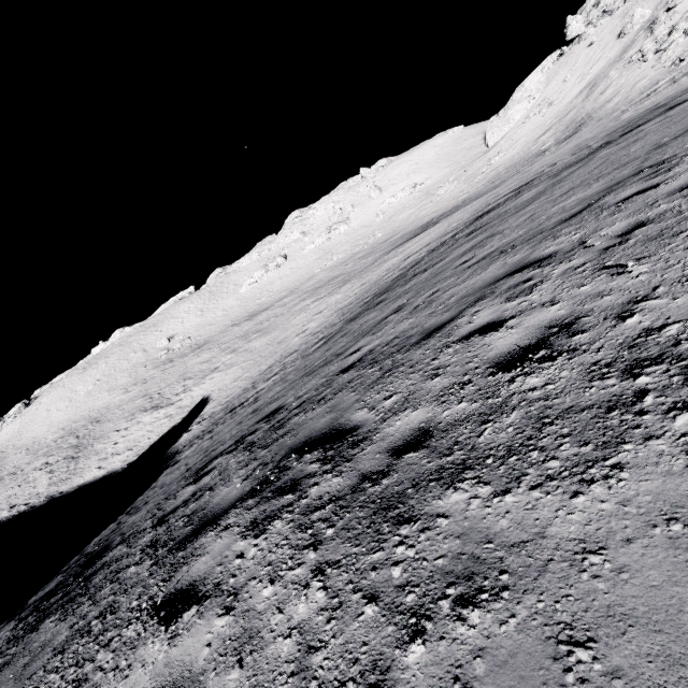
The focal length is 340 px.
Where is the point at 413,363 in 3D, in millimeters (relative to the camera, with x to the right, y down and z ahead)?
(919, 264, 4559)

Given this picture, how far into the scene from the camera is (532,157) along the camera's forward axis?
40.1 meters

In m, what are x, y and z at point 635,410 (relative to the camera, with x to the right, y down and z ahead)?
(1.70, 0.39, 2.01)

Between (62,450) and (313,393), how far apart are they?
151ft

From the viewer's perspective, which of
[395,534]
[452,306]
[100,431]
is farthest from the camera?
[100,431]

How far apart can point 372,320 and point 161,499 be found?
7.34m

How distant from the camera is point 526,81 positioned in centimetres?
5919

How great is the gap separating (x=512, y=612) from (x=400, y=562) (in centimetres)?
66

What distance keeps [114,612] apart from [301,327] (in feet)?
91.8

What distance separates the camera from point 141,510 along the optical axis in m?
8.52

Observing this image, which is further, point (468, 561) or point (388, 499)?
point (388, 499)

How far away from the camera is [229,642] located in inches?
83.7

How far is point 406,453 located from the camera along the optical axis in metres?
2.91

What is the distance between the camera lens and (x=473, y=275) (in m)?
7.23

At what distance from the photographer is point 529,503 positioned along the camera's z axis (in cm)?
183

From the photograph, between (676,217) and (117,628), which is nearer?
(117,628)

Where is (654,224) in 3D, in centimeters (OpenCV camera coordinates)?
(376, -145, 417)

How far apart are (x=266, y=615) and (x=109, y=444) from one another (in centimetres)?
4034

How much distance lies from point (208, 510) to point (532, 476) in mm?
4035

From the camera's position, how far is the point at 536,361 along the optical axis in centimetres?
304

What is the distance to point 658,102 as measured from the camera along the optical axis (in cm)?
2184

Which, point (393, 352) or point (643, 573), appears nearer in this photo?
point (643, 573)

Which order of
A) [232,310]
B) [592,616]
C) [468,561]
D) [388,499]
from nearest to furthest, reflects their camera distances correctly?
[592,616] → [468,561] → [388,499] → [232,310]
